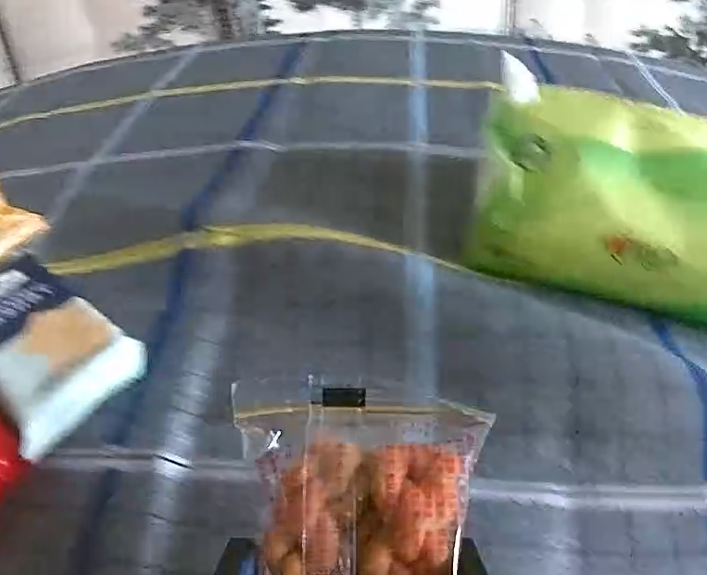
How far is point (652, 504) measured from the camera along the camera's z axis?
15.3 cm

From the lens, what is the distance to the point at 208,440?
17.8 cm

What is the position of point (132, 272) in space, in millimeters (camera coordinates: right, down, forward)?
(-100, -10, 248)

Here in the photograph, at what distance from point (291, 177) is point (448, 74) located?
18.7cm

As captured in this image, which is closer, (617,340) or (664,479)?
(664,479)

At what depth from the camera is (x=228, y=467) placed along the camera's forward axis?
0.559 ft

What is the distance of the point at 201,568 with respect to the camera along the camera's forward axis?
145 millimetres

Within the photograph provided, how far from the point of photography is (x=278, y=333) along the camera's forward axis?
212 millimetres

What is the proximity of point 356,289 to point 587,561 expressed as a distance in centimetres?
12.6

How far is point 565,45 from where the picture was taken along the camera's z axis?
1.601 ft

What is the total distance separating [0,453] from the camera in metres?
0.17

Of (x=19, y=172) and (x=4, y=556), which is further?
(x=19, y=172)

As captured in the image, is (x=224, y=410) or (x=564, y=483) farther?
(x=224, y=410)

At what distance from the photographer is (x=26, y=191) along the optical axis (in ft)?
1.08

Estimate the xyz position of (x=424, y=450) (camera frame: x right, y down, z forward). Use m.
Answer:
(0.016, 0.035, 0.119)

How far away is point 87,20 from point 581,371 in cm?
108.7

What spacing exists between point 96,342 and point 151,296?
0.04 metres
